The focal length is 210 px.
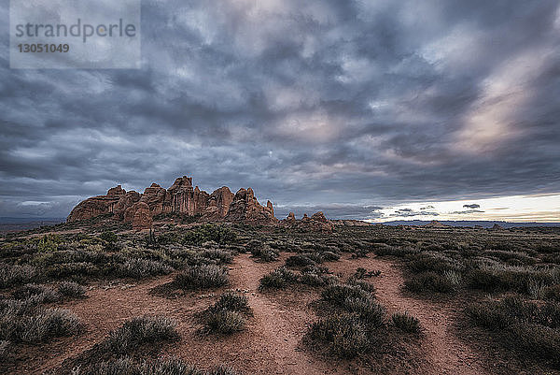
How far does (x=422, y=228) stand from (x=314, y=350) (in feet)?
272

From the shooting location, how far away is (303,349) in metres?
4.68

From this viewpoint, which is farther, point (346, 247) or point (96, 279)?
point (346, 247)

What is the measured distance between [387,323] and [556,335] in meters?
2.95

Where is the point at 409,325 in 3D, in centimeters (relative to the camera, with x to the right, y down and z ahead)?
(319, 341, 528)

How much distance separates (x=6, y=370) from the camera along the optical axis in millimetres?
3322

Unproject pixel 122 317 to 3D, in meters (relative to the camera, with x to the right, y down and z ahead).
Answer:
(-3.99, 3.29, 5.43)

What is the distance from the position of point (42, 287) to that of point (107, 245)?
314 inches

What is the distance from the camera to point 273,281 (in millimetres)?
8406

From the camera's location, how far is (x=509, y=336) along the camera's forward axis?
4574 millimetres

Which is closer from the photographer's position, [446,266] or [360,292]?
[360,292]

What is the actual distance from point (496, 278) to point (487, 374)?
5331mm

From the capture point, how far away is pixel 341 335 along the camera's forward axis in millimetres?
4500

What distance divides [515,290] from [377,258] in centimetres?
812

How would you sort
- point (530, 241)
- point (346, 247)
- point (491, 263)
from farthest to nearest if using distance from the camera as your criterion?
point (530, 241) → point (346, 247) → point (491, 263)

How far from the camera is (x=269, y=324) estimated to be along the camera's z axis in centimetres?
570

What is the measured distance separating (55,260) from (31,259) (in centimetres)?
106

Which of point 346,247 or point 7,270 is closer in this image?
point 7,270

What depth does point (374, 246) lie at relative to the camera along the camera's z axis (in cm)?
1880

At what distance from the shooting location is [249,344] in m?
4.75

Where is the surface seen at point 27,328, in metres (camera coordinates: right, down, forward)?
(-4.82, 2.69, 4.08)

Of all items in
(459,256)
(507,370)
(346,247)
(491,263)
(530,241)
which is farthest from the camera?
(530,241)

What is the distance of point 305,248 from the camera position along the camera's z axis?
18.0m
